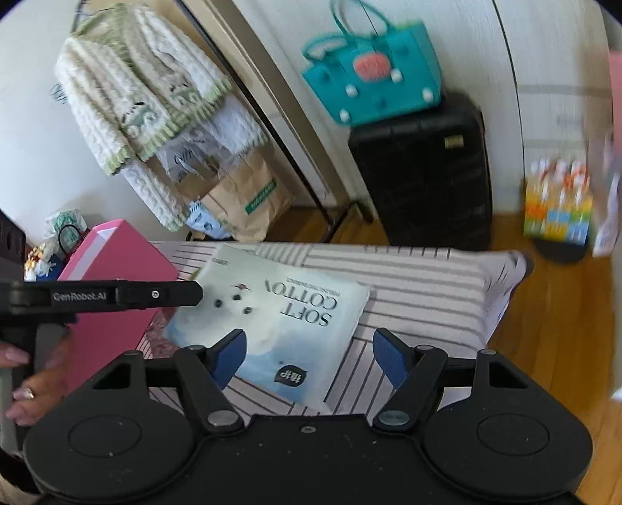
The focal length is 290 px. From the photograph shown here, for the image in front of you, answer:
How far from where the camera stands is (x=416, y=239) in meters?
0.87

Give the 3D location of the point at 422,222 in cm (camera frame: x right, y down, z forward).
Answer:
(33.6, -13.9, 79.4)

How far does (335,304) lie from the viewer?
189mm

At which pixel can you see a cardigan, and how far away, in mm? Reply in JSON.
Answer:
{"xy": [136, 89], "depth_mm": 716}

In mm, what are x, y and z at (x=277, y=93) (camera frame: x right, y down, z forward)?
(-119, -708, 1009)

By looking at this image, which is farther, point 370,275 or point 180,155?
point 180,155

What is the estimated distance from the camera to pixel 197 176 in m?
1.44

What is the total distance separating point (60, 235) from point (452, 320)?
1518 millimetres

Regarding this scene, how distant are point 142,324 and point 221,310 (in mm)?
190

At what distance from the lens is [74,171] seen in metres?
1.07

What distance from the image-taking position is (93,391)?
55 mm

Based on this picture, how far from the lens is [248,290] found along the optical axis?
20.9 centimetres

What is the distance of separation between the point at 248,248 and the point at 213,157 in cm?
131.5

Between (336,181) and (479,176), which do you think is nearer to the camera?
(479,176)

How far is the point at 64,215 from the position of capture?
100.6 centimetres

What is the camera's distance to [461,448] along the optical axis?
0.135 feet

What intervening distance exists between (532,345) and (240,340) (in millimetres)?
830

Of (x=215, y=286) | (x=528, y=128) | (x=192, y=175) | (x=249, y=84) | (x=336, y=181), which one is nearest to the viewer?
(x=215, y=286)

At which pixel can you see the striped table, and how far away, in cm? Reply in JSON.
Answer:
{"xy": [420, 288], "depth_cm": 19.0}
